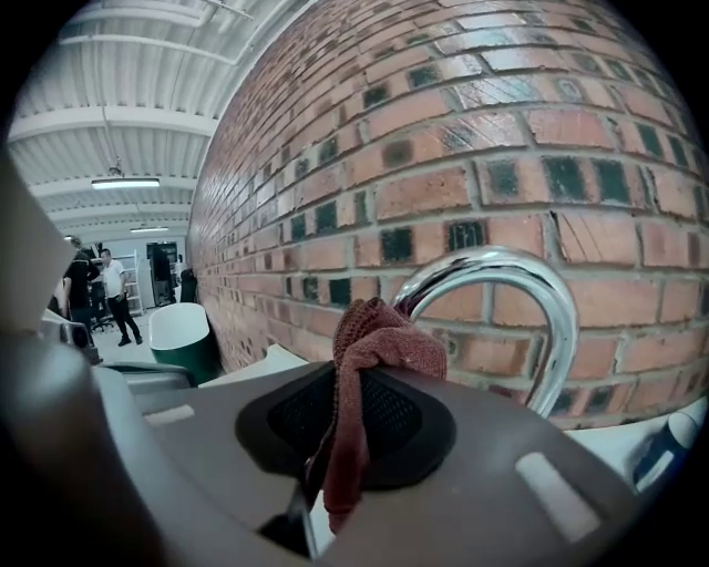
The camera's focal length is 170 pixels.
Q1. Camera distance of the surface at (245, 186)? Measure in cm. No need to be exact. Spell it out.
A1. Forty-seven centimetres

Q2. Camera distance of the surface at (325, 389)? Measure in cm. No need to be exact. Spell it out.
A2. Nine centimetres

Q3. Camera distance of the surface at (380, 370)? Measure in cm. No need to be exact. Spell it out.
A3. Nine centimetres

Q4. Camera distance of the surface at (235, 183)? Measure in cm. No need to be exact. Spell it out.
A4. Fifty-four centimetres

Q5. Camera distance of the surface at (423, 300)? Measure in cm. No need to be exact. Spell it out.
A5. Ten centimetres

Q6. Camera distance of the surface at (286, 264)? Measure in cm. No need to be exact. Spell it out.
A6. Thirty-five centimetres

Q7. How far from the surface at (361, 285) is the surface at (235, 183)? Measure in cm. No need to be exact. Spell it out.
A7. Seventy centimetres

